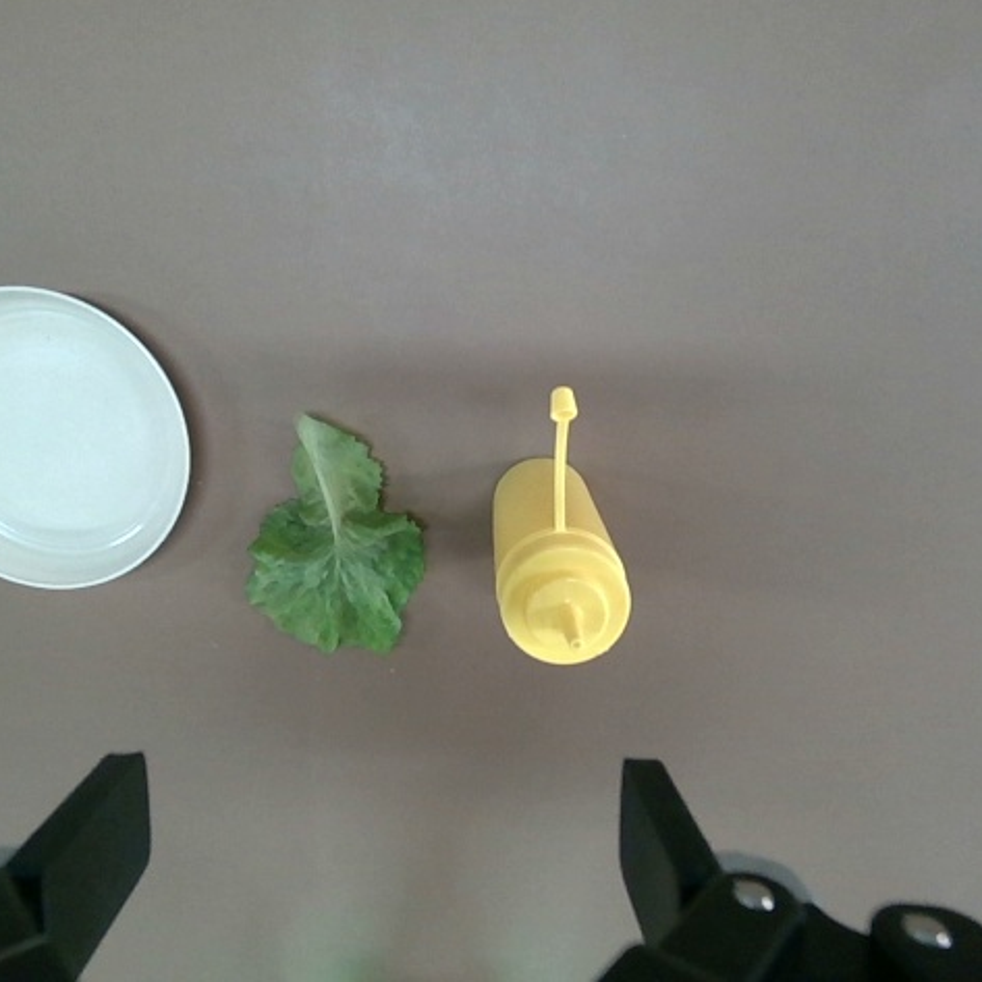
(1) What is wider in real life, the cream plate at x=36, y=426 or the leaf?
Solution: the cream plate
(2) To bring the yellow squeeze bottle over to the cream plate at x=36, y=426, does the robot need to move it down or up in the image?
Solution: up
(3) Left or right: in which direction does the cream plate at x=36, y=426 need to move to be horizontally centred, with the camera kept still?
Solution: right
(4) To reach the leaf, which way would the cream plate at x=36, y=426 need to slide across the image, right or left?
Solution: right
(5) Taking the yellow squeeze bottle as reference, does the cream plate at x=36, y=426 lie to the right or left of it in the picture?
Solution: left
(6) Would carrying the yellow squeeze bottle to the leaf move it farther from the camera or closer to the camera?
Solution: farther
